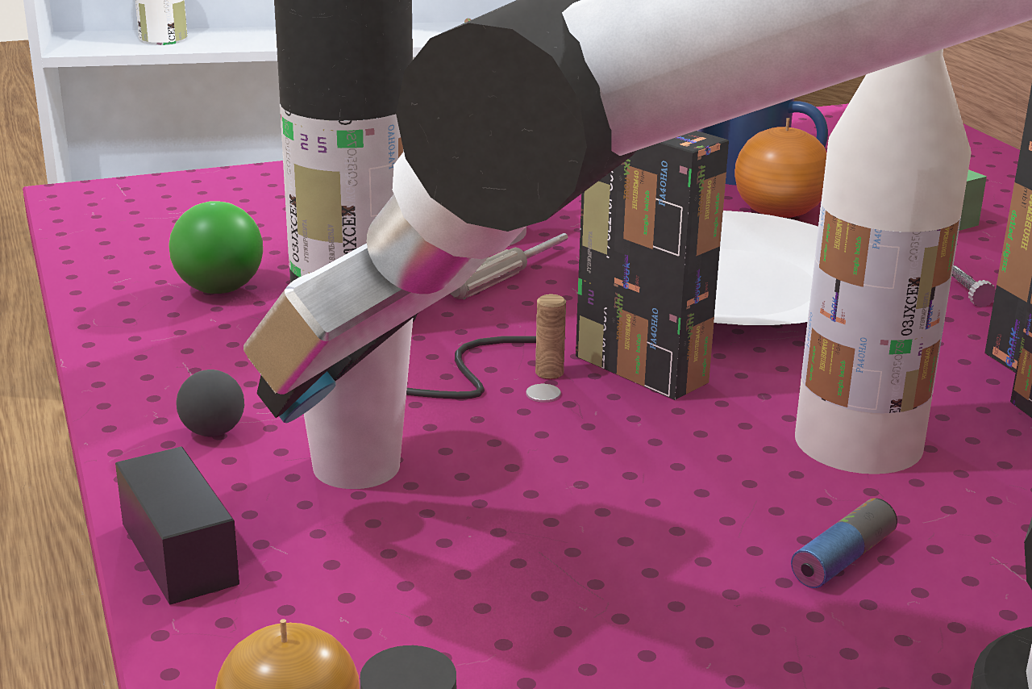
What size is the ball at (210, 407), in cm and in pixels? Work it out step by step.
Real span ≈ 3.9 cm
Edges: (210, 369), (210, 436)
Span in pixels = 436 − 369 = 67 px
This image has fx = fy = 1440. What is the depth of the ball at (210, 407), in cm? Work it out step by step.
Distance = focal length × real span ÷ span in pixels = 1440 × 3.9 ÷ 67 = 83.8 cm
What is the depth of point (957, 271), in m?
1.078
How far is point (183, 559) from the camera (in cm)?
70.6
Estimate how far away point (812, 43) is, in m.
0.494
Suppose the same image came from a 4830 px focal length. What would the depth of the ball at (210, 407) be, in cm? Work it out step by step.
Distance = focal length × real span ÷ span in pixels = 4830 × 3.9 ÷ 67 = 281.1 cm
